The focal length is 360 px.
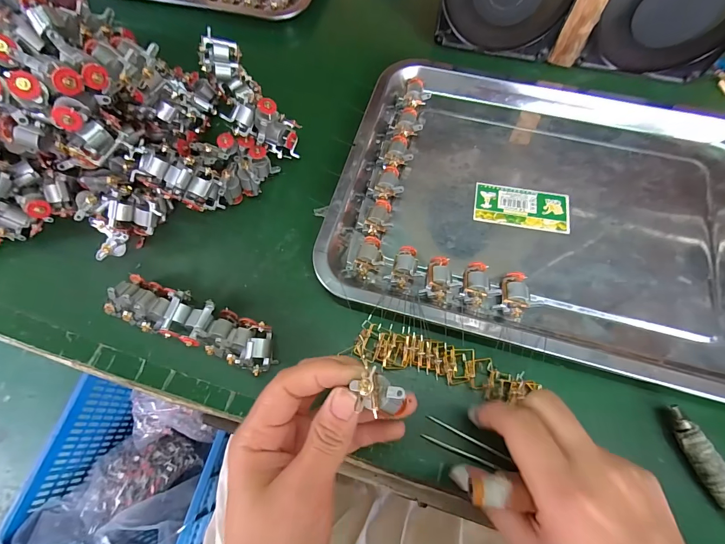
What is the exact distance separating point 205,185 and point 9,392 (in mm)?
1213

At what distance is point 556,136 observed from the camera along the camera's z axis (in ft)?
1.125

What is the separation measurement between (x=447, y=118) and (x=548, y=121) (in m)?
0.099

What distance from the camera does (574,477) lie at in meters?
0.165

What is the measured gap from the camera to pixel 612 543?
151 mm

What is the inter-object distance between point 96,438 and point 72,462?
6.0 centimetres

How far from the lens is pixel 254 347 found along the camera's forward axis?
24.9 cm

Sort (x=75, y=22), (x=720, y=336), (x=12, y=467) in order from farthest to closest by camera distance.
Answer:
(x=12, y=467)
(x=720, y=336)
(x=75, y=22)

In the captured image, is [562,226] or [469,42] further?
[469,42]

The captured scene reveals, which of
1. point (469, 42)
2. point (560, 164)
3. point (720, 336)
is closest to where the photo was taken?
point (720, 336)

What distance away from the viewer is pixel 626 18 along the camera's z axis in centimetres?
34.2

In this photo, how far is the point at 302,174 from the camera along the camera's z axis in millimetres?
337

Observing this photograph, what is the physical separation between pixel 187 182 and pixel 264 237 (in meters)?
0.072

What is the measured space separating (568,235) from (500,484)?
0.209 metres

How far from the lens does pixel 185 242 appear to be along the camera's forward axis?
31.1 centimetres

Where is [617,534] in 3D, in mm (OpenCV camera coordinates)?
(106, 109, 152)

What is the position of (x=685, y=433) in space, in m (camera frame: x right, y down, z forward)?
(0.206, 0.103, 0.231)

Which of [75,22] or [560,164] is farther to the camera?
[560,164]

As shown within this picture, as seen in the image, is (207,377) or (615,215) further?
(615,215)

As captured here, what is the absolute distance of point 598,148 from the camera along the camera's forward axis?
0.340 m

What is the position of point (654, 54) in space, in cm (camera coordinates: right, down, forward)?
(28.8, -21.4, 35.9)

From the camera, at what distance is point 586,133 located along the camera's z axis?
0.349 m

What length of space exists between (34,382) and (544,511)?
137.4 cm
